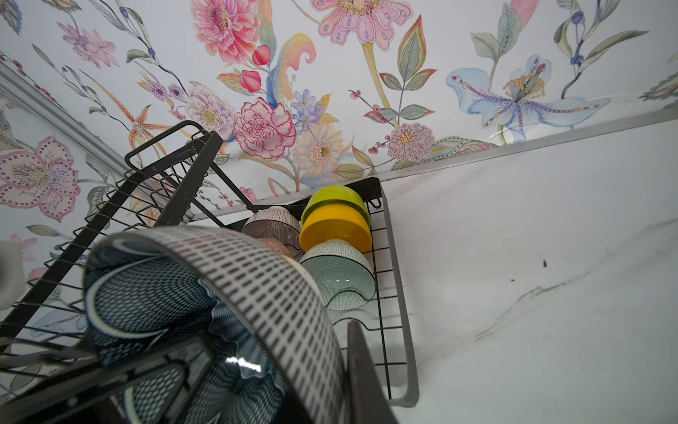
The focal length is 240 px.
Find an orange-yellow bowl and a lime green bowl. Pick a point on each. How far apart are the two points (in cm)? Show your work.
Orange-yellow bowl: at (335, 221), depth ≈ 33.9 cm
Lime green bowl: at (330, 195), depth ≈ 35.8 cm
Offset in the image plane ≈ 3.7 cm
Depth offset = 35.8 - 33.9 = 1.9 cm
Total distance = sqrt(offset in the image plane^2 + depth offset^2) = sqrt(3.7^2 + 1.9^2) = 4.2 cm
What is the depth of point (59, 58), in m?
0.464
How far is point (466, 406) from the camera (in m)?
0.242
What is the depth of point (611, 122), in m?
0.372
